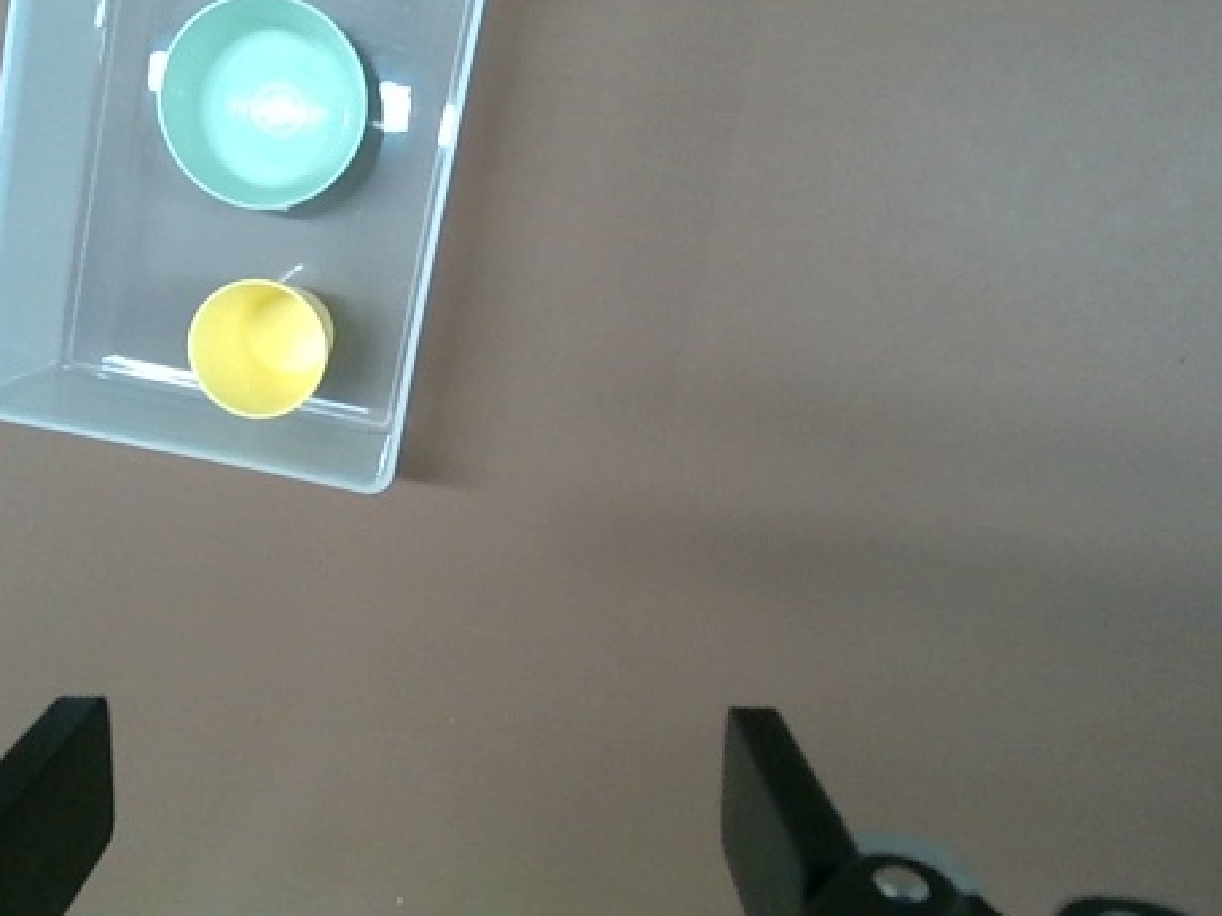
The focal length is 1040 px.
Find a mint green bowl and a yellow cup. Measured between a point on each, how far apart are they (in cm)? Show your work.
Mint green bowl: at (267, 98), depth ≈ 63.6 cm
Yellow cup: at (259, 334), depth ≈ 61.2 cm
Difference across the image ≈ 14.5 cm
Depth difference = 63.6 − 61.2 = 2.4 cm
Straight-line distance = √(difference across the image² + depth difference²) = √(14.5² + 2.4²) = 14.7 cm
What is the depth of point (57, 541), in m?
0.68
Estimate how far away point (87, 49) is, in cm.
62.0
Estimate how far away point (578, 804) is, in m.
0.70
